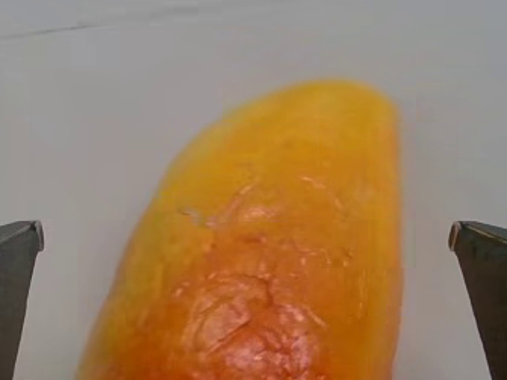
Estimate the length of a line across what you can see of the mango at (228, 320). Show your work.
Physical size ≈ 5.2 cm
Edges: (113, 286), (391, 370)
Apparent size = √((391 - 113)² + (370 - 286)²) = 290 px
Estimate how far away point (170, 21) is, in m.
0.213
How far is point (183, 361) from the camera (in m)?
0.091
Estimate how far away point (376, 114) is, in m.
0.136
